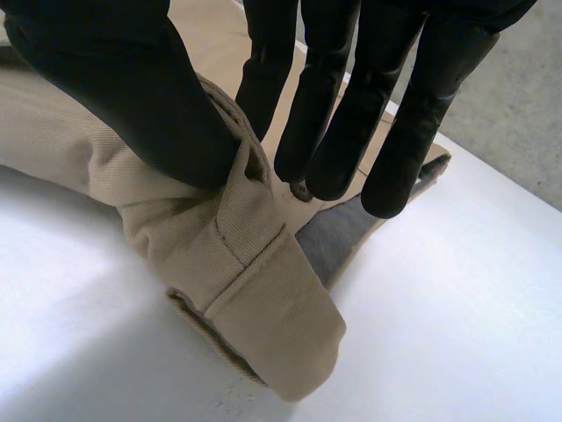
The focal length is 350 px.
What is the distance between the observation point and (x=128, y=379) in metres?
0.127

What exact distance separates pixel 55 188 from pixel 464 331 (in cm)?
24.6

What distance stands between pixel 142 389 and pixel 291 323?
0.061 metres

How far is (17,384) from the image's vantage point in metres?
0.115

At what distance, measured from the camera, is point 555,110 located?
485 mm

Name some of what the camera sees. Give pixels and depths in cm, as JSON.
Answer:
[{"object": "waistband", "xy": [254, 299], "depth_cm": 11.5}]

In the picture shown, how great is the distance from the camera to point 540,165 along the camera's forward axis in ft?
1.693

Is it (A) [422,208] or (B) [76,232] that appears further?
(A) [422,208]

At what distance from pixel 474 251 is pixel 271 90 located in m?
0.232

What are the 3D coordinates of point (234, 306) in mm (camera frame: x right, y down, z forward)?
(-15, 32, 114)

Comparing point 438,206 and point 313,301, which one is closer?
point 313,301

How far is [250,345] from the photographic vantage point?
0.388 feet

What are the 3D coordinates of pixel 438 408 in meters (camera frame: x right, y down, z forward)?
(0.077, 0.096, 0.164)

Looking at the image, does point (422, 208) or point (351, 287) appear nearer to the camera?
point (351, 287)

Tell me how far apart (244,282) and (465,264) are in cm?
21.7

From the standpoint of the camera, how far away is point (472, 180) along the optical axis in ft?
1.488

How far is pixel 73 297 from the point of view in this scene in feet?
0.456

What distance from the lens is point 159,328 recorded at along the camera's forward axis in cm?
14.2
